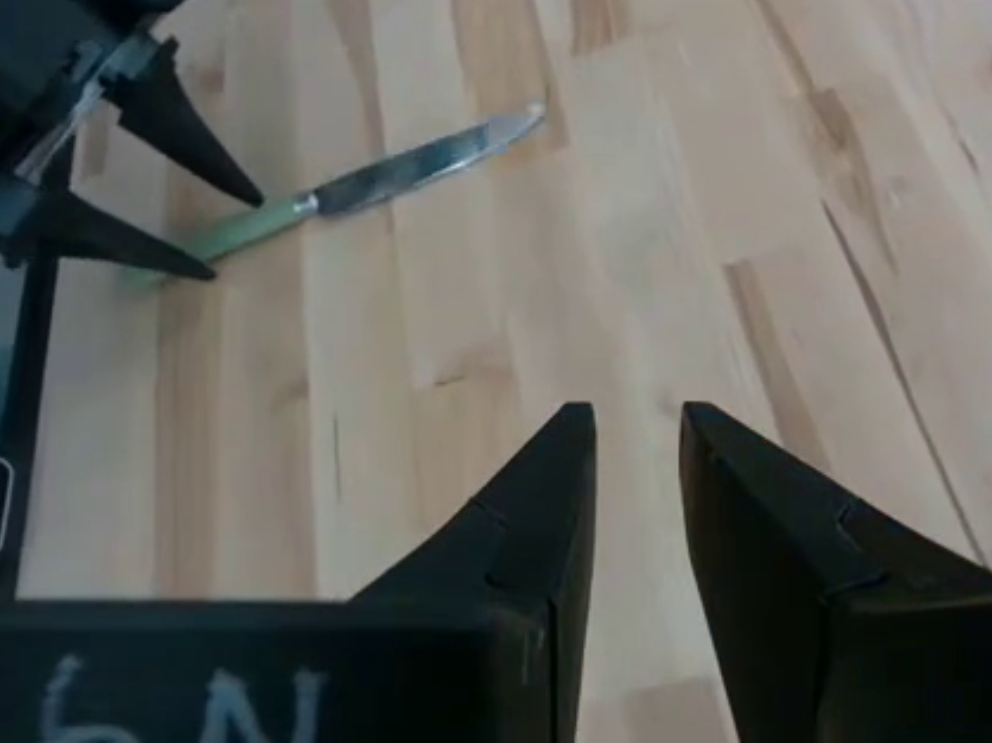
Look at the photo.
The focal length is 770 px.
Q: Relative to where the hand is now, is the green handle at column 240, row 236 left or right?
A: Left.
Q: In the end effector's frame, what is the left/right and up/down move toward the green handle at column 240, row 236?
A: 6.7 inches left / 1.5 inches down.
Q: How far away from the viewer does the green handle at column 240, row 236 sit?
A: Roughly 14.4 inches.
